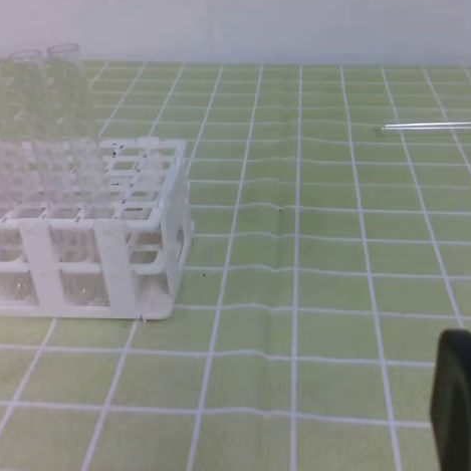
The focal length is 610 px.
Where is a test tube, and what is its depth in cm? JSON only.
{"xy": [35, 111], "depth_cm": 31.7}
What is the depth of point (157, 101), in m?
0.65
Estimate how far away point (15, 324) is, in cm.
35.8
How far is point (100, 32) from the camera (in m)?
0.77
